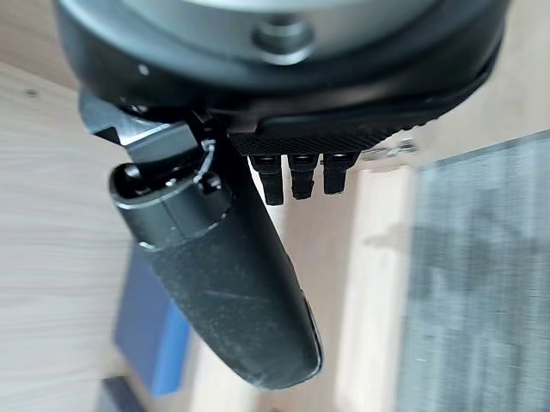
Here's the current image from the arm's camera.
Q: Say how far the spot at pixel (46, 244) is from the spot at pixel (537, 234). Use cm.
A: ~82.9 centimeters.
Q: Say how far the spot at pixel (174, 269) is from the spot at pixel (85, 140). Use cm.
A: ~49.3 centimeters.
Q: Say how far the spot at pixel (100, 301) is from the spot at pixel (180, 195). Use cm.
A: ~51.5 centimeters.
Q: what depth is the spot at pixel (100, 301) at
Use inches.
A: ~17.9 inches.
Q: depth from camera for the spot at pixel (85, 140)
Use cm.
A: ~43.5 centimeters.
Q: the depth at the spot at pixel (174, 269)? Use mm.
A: ~62 millimeters.
